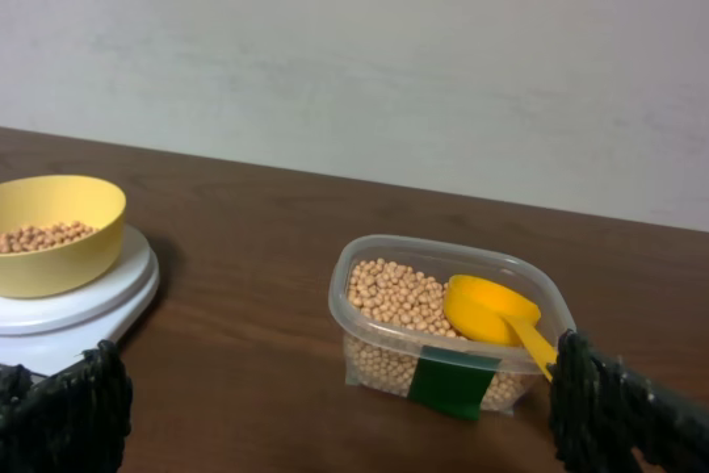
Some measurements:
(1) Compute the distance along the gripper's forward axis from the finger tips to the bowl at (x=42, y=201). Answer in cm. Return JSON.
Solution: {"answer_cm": 25.2}
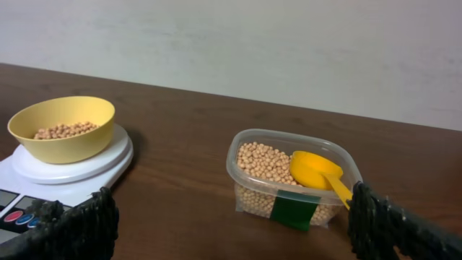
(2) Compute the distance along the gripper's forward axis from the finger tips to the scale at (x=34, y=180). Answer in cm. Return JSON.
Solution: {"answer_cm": 15.7}
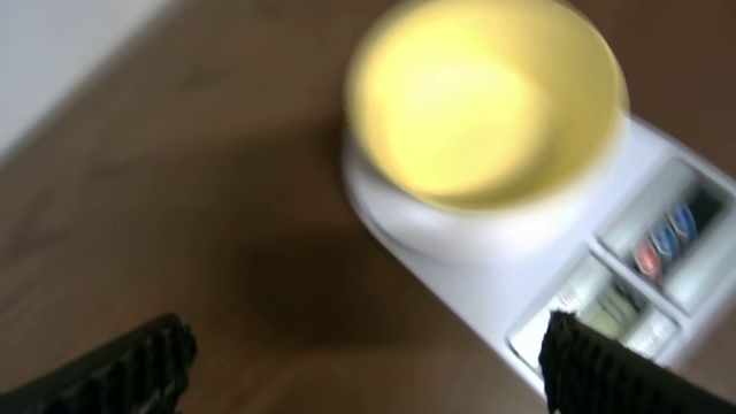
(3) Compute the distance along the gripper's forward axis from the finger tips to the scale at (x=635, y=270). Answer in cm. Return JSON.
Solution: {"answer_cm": 8.8}
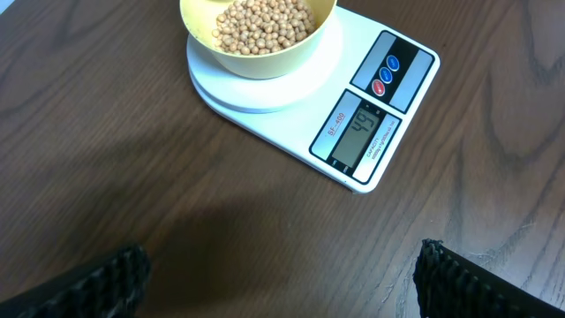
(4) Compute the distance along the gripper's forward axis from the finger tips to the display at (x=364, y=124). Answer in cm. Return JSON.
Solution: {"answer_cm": 16.1}
